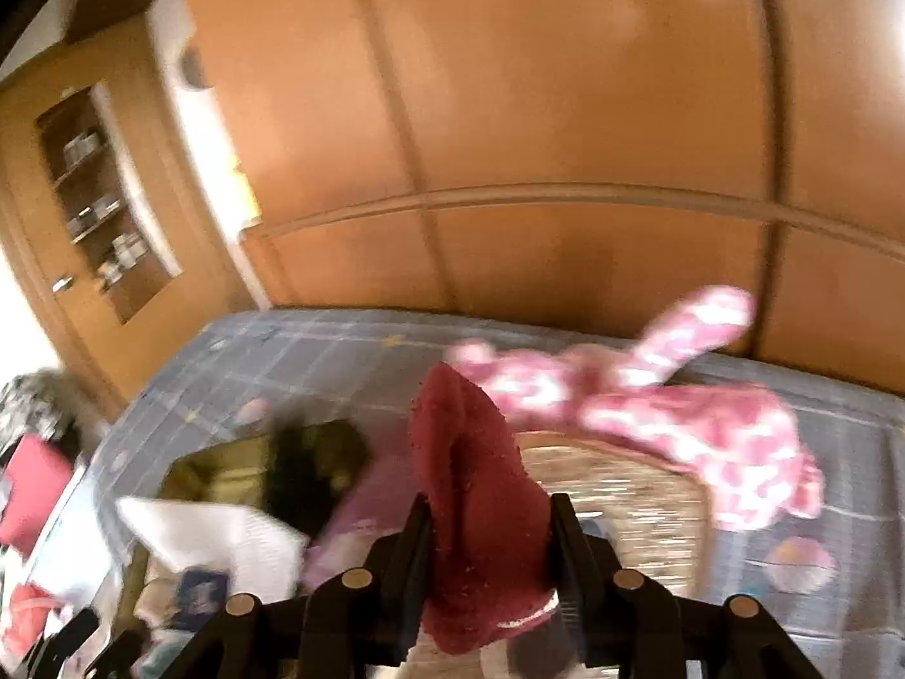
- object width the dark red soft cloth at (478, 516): 3.4 centimetres.
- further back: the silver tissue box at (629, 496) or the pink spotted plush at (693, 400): The pink spotted plush.
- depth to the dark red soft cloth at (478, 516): 10.2 centimetres.
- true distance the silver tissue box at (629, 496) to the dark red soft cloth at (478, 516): 9.4 centimetres.
